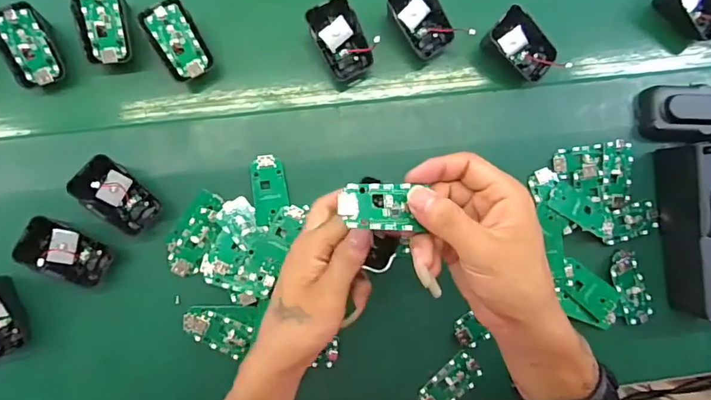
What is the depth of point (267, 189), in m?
0.418
